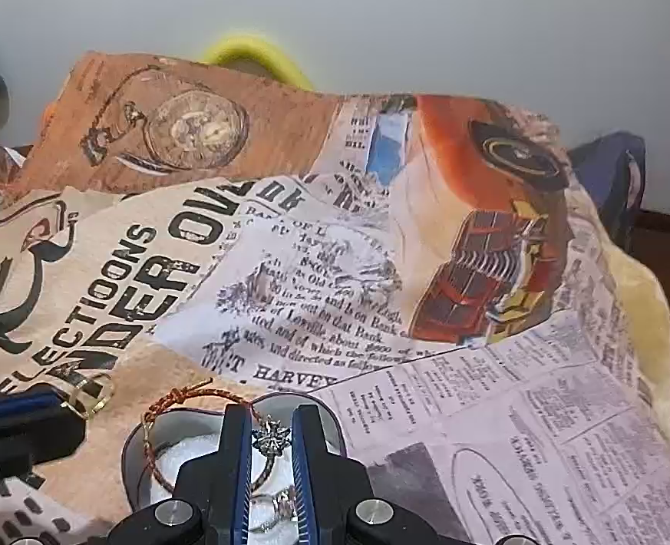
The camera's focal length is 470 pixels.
Operator: In the actual world, the spot at (437, 37) is how far from the sparkling stone at pixel (271, 440)?
Robot: 128.9 centimetres
Operator: How far do you reckon the spot at (392, 285) is from the spot at (133, 46)?
Robot: 133.4 centimetres
Operator: closest to cam between the sparkling stone at pixel (271, 440) and the spot at (392, 285)?
Robot: The sparkling stone at pixel (271, 440)
Operator: Ranking the spot at (588, 87) and the spot at (33, 252) by distance from the camera, which comes out farther?
Robot: The spot at (588, 87)
Operator: Is it the spot at (305, 447) or the spot at (437, 37) that's farther from the camera?
Robot: The spot at (437, 37)
